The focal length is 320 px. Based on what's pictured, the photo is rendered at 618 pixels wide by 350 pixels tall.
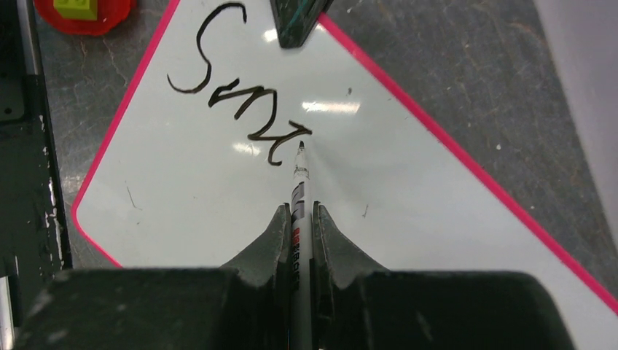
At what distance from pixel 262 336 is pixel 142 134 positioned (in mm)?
233

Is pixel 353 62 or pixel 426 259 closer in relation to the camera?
pixel 353 62

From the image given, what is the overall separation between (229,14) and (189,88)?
57mm

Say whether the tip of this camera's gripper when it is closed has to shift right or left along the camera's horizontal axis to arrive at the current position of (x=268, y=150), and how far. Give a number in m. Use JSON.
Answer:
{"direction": "left", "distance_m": 0.025}

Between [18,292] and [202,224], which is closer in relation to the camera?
[202,224]

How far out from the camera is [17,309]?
1.007 feet

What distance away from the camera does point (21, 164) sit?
32.6 cm

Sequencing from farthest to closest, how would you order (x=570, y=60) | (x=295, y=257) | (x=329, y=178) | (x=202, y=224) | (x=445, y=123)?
(x=570, y=60) > (x=445, y=123) > (x=202, y=224) > (x=329, y=178) > (x=295, y=257)

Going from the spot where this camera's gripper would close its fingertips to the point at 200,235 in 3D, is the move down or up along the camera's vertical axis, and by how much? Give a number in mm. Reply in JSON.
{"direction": "down", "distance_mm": 33}

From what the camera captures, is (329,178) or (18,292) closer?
(329,178)

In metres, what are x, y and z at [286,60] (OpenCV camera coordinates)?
(-0.013, -0.071, 0.192)

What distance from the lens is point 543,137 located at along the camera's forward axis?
0.468m

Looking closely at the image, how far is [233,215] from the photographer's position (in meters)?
0.245

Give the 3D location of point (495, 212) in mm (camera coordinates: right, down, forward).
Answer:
(114, 22, 189)

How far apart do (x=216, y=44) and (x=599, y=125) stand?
57.7 centimetres

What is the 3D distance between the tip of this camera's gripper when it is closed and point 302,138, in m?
0.072

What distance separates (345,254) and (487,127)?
1.483 feet

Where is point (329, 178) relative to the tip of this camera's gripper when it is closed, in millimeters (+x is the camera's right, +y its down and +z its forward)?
(16, -15, 63)

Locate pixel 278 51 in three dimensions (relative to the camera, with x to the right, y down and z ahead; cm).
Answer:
(-1.8, -7.6, 19.2)

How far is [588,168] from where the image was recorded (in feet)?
1.566

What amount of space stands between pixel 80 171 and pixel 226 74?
239 mm

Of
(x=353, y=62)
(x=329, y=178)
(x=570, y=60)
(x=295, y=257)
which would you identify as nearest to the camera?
(x=295, y=257)

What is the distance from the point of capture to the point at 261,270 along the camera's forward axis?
7.3cm

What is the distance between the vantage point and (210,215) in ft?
0.822

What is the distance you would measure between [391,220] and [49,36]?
41.9cm

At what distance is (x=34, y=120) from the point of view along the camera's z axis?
334 mm

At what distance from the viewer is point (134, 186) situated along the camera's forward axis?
0.262 meters
